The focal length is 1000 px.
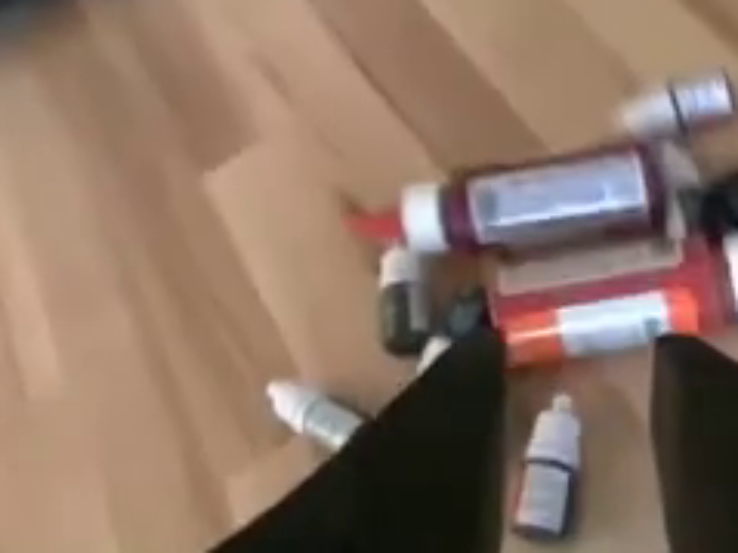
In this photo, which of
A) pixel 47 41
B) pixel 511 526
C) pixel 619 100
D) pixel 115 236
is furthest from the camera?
pixel 47 41

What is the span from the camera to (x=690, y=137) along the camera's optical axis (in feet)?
1.265

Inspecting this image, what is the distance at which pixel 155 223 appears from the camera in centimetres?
47.1

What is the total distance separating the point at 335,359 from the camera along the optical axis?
0.397 meters

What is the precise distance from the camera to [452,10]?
0.473m

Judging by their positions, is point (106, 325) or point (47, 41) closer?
point (106, 325)

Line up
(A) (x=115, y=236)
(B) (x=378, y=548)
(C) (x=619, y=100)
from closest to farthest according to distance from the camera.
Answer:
1. (B) (x=378, y=548)
2. (C) (x=619, y=100)
3. (A) (x=115, y=236)

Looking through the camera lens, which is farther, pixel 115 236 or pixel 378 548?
pixel 115 236

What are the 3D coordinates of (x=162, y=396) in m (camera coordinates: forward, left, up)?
(0.418, 0.081, -0.047)

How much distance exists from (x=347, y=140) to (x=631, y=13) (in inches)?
5.51

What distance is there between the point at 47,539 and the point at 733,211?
28.5 centimetres

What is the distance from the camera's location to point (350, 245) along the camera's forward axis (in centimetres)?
42.3

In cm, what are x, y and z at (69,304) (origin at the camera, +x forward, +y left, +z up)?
(46.3, 12.9, -1.1)

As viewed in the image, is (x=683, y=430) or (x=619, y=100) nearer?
(x=683, y=430)

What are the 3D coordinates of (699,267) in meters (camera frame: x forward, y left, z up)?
(0.327, -0.112, 0.003)

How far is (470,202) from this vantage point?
1.218 feet

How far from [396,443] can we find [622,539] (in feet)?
0.874

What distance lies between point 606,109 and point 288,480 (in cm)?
19.5

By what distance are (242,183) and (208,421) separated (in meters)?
0.115

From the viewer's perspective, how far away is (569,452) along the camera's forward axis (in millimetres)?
327

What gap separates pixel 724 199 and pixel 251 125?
0.229 meters

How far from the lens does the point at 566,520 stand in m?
0.322

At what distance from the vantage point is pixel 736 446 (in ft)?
0.252
